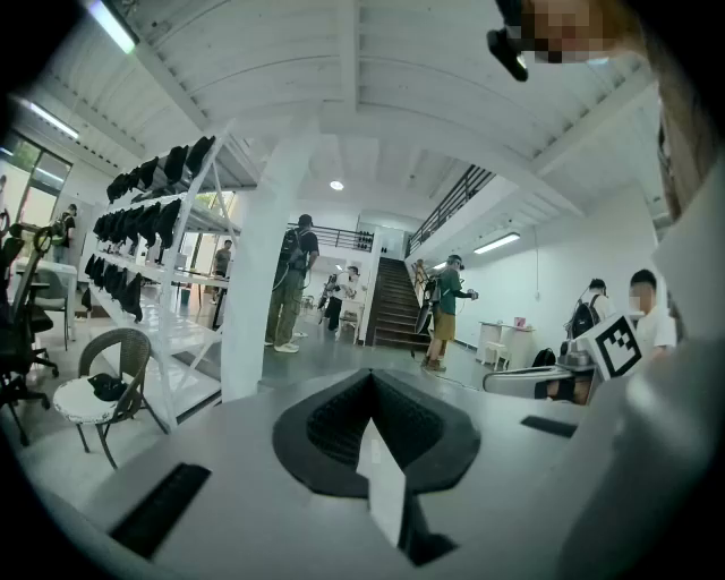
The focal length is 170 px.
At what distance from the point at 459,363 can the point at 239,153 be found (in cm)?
357.2

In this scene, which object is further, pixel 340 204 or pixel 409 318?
pixel 340 204

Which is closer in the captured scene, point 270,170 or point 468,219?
point 270,170

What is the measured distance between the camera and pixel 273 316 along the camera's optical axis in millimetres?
2042

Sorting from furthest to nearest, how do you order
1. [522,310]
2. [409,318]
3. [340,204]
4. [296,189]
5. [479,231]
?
[340,204] → [409,318] → [479,231] → [522,310] → [296,189]

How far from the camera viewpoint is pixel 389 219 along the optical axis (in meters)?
7.09

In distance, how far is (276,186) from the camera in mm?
1030

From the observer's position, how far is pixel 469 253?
13.776ft

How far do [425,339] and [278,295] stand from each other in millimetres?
2764

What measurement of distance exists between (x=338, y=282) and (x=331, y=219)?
4.52 meters

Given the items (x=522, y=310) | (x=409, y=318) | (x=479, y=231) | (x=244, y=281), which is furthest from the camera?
(x=409, y=318)

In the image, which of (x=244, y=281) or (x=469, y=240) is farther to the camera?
(x=469, y=240)

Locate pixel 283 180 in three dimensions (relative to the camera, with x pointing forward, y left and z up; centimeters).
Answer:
(104.9, 58.8, 78.2)

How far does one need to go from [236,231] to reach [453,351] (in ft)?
13.13

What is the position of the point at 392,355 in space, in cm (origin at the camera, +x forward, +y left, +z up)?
(254.4, -42.8, -104.4)

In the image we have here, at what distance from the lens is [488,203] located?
200.8cm

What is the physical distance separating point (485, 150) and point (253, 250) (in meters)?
2.14

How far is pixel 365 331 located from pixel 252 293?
85.07 inches

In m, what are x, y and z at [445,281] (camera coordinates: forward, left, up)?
(2.097, -1.048, 0.090)

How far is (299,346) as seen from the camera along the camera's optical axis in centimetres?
222.9

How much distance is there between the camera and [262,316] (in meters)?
1.14

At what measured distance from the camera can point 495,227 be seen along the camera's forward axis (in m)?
2.65

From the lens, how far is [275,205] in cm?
104.1
